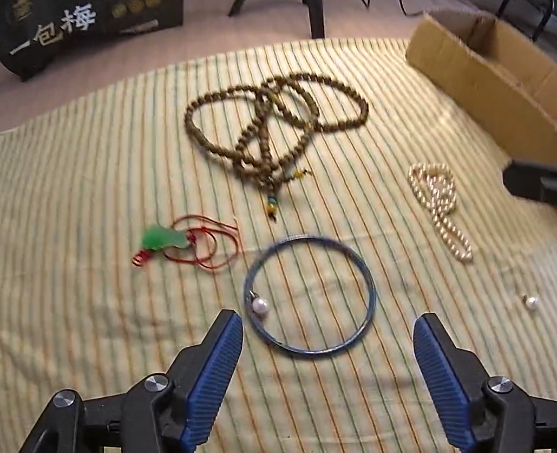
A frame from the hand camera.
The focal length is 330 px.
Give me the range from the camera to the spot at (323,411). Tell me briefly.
About 14.6 cm.
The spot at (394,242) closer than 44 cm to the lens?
yes
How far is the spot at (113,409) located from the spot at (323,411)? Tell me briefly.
10.9 cm
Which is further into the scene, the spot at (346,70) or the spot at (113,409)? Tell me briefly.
the spot at (346,70)
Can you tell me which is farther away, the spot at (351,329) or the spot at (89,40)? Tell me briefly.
The spot at (89,40).
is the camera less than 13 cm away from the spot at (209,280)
no
